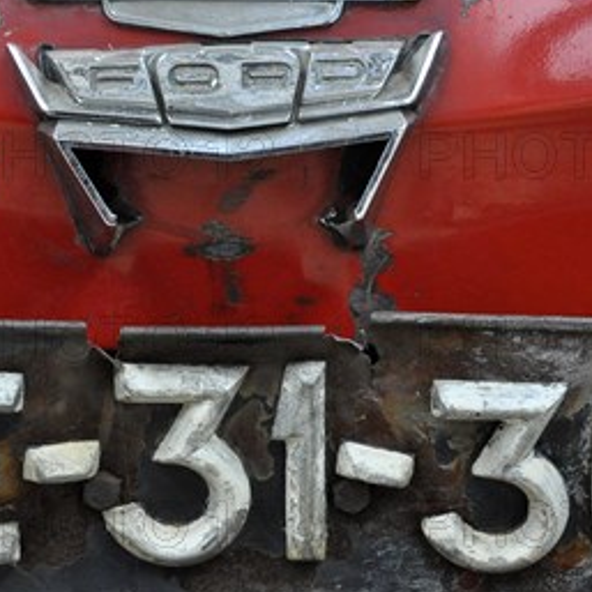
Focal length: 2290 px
> The number 3 seen at (190, 454) — depth?
91.8 cm
> The license plate seen at (206, 471) — depth?
91.8 cm
> Figure out the length of the number 3 seen at (190, 454).
8.0 cm
> How far should the jaws open to grab the number 3 seen at (190, 454)?
5.7 cm
